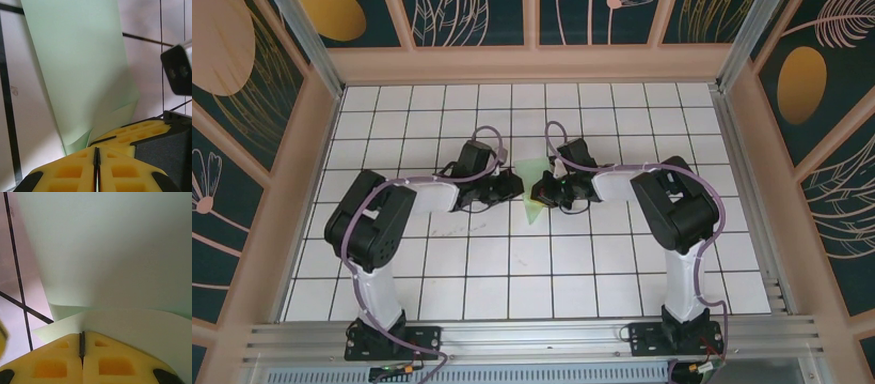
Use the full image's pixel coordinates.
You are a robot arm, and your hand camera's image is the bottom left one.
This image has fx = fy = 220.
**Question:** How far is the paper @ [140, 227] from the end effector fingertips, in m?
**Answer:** 0.056

